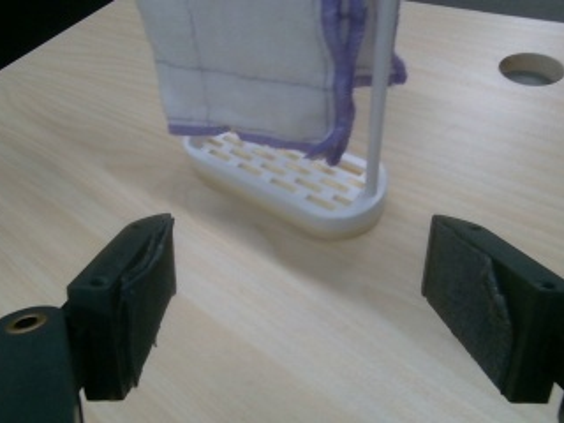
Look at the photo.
**Question:** Pixel (508,231) further away than pixel (126,240)?
**Answer:** Yep

**Question:** Is the rack located at (288,180) more distant from the camera than 0.2 m? If something is missing from the image, reply "unknown".
**Answer:** Yep

**Question:** how far away is pixel (147,386) from the camera in this shot
**Answer:** Pixel (147,386) sits about 0.22 m away.

